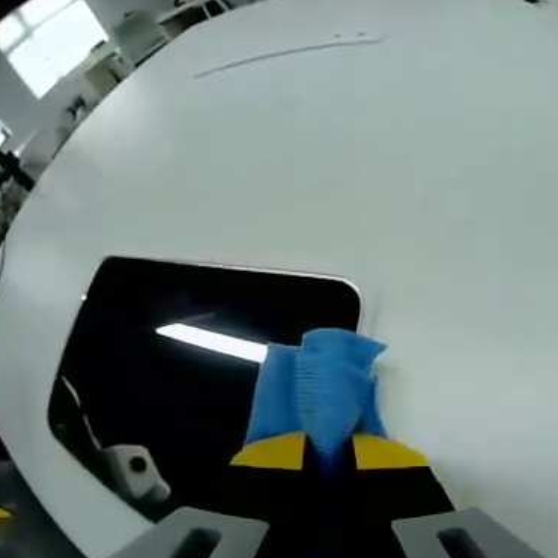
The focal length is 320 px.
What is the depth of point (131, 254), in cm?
23.3
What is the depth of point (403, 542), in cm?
4.9
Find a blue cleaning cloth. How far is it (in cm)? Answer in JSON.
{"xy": [316, 387], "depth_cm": 10.9}
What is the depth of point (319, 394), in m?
0.107
